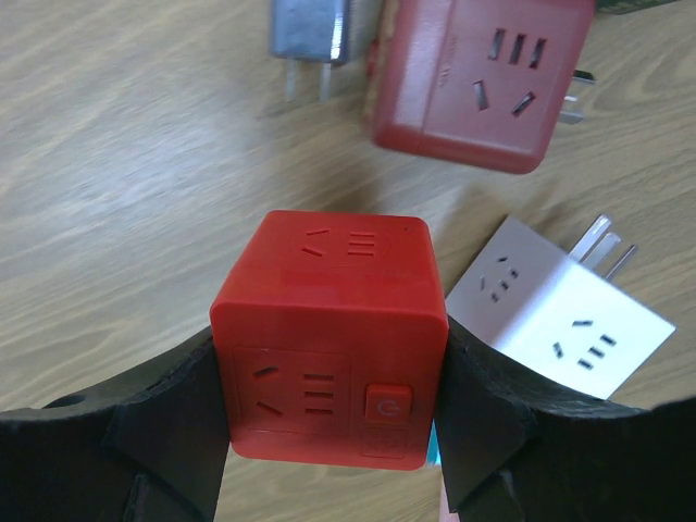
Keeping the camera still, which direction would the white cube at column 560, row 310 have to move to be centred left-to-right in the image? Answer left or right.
Left.

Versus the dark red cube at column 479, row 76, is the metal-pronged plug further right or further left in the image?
Left.

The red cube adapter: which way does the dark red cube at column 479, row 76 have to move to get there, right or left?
Left.

